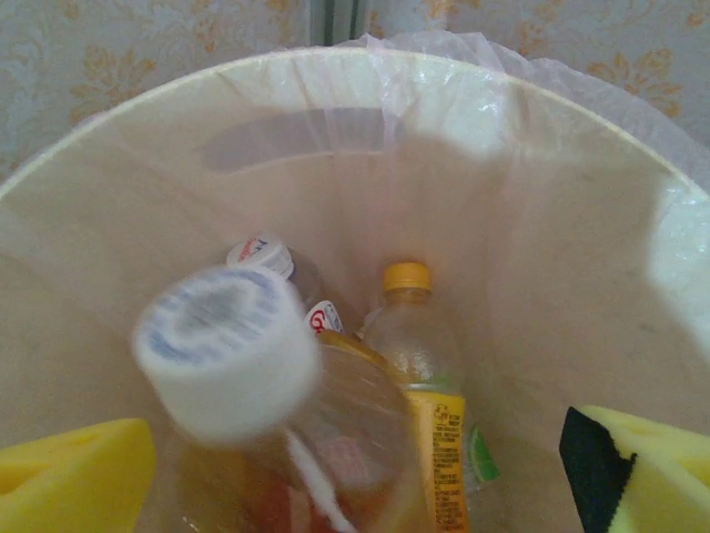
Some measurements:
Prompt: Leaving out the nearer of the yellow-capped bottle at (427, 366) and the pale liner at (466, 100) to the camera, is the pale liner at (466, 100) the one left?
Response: no

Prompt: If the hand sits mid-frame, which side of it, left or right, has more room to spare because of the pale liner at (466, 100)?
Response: left

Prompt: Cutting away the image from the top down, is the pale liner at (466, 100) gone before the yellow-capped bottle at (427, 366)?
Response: yes

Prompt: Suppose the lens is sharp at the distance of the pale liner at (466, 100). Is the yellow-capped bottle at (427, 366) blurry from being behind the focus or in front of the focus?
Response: behind the focus

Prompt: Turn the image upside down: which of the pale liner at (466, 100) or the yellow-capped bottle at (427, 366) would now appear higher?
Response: the yellow-capped bottle

